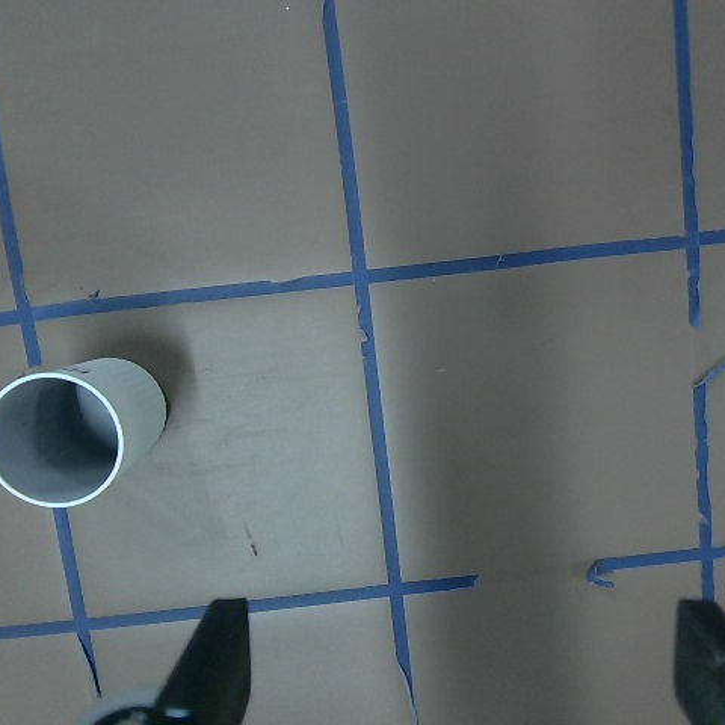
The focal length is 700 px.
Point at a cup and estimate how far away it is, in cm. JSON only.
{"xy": [64, 429], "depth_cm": 50.2}
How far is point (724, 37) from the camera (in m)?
0.487
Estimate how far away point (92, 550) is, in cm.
52.7
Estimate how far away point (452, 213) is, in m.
0.499
